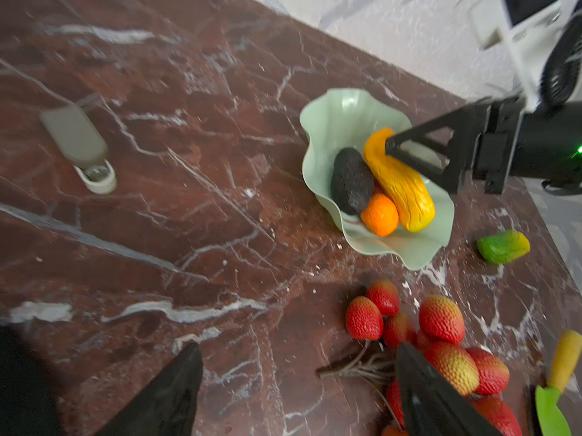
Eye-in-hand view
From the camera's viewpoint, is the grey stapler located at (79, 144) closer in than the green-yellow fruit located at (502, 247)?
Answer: Yes
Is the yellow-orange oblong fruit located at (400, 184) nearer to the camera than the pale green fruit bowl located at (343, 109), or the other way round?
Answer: The yellow-orange oblong fruit
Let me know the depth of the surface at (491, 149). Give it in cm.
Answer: 18.6 centimetres
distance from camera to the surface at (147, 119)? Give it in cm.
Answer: 26.0 centimetres
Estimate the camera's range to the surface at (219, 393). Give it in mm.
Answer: 197 millimetres
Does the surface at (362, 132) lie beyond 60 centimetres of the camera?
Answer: No
